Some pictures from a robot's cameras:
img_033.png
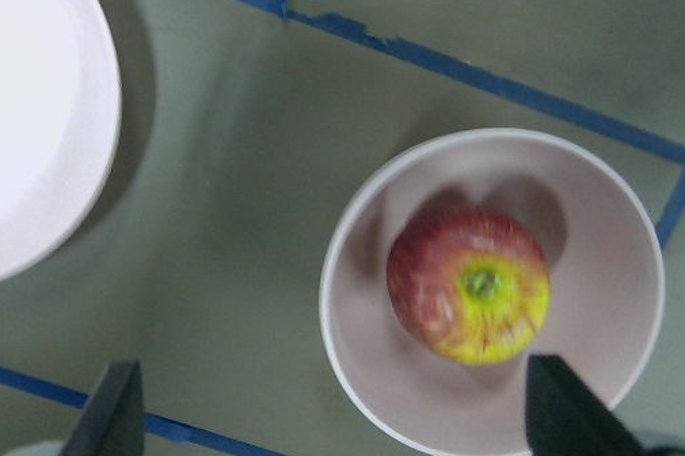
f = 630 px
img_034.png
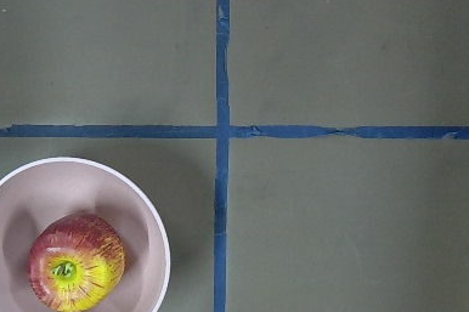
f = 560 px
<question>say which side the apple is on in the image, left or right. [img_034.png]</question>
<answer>Left.</answer>
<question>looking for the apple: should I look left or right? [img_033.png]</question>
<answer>Right.</answer>
